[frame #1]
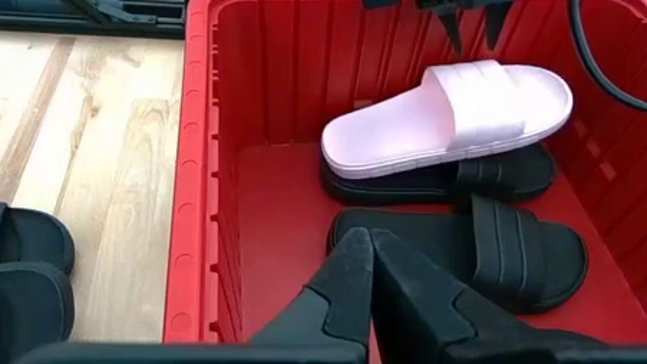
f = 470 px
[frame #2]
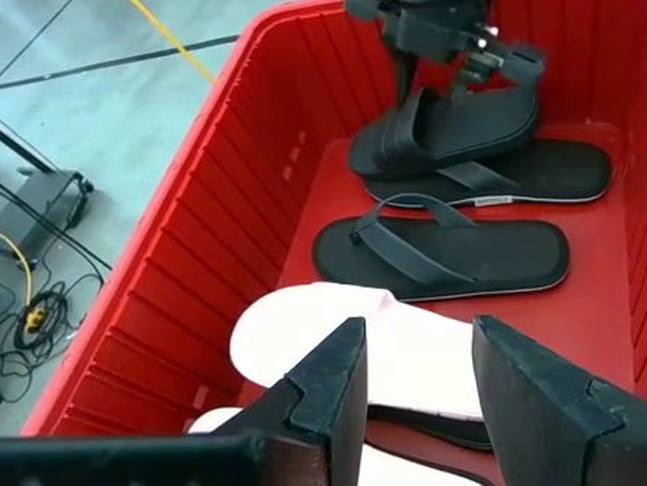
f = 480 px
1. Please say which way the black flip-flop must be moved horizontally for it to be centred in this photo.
left
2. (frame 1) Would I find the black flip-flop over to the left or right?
right
